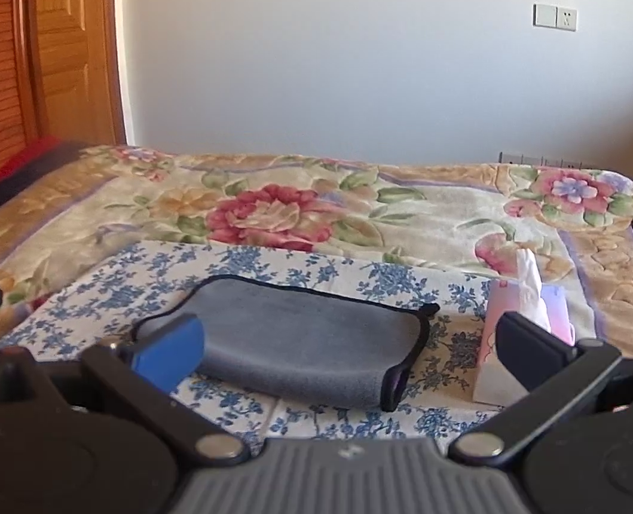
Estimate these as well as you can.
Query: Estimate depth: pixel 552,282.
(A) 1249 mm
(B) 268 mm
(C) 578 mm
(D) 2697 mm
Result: C
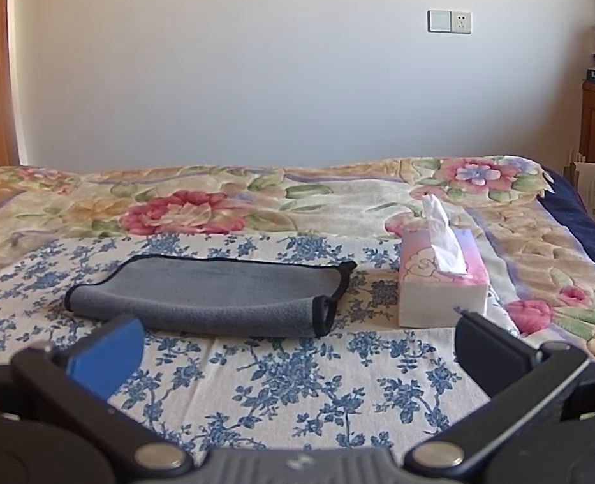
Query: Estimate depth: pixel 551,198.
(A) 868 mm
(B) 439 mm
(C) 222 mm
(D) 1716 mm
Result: A
